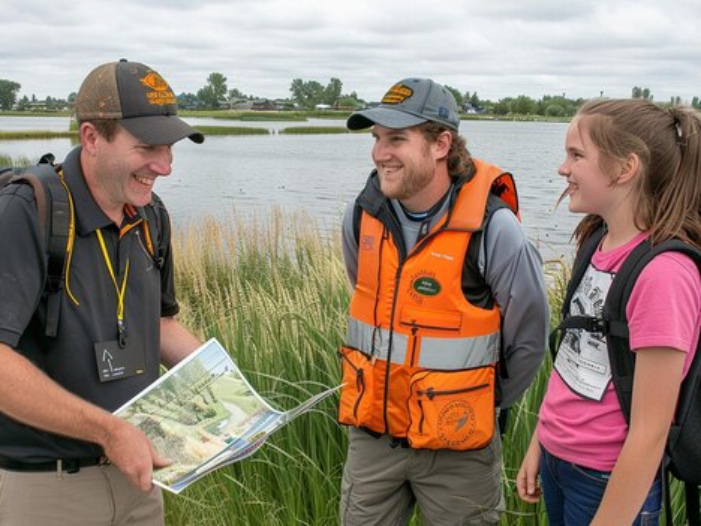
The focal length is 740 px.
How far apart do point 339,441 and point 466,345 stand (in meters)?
1.49

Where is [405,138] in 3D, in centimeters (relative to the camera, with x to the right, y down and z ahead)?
(19, -44, 260)

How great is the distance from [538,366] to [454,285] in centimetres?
49

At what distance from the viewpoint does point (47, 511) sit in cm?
210

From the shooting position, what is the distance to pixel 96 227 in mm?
2050

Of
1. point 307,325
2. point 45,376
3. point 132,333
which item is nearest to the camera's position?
point 45,376

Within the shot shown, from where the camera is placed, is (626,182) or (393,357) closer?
(626,182)

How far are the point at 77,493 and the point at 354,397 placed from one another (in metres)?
0.98

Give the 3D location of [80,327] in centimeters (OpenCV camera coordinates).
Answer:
(-74, 18, 200)

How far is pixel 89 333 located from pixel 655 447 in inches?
58.9

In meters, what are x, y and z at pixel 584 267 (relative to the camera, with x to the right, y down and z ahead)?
(0.68, 0.01, 2.17)

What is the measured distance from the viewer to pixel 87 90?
207cm

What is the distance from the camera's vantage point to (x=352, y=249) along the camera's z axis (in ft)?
9.52

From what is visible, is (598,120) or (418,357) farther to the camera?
(418,357)

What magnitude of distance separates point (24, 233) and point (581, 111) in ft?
5.05

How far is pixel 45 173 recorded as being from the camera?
6.64ft

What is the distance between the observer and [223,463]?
1903 millimetres

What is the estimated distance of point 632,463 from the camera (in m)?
1.82

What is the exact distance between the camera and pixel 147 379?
87.7 inches

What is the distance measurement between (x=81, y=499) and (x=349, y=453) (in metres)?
1.00

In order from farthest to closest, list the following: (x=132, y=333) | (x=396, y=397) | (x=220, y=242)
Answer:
(x=220, y=242) > (x=396, y=397) > (x=132, y=333)

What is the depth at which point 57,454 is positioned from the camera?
6.73 ft

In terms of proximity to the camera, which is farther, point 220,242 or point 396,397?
point 220,242
